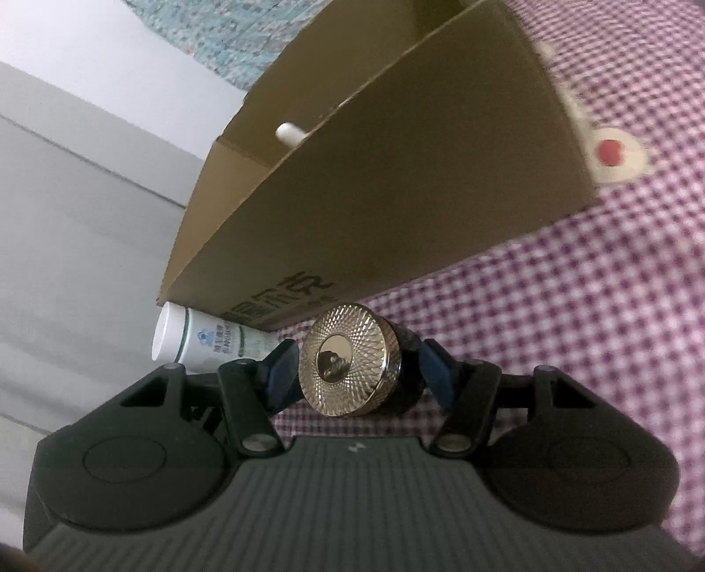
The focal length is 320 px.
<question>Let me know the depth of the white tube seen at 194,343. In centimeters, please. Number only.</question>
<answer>24.8</answer>
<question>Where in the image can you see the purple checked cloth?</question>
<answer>573,330</answer>
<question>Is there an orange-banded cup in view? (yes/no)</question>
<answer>No</answer>
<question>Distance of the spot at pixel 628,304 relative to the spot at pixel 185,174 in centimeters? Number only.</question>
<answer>130.2</answer>
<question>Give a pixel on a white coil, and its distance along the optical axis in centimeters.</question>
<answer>Not in the image</answer>
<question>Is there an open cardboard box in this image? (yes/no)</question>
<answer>Yes</answer>
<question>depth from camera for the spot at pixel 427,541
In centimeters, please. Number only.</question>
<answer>3.4</answer>
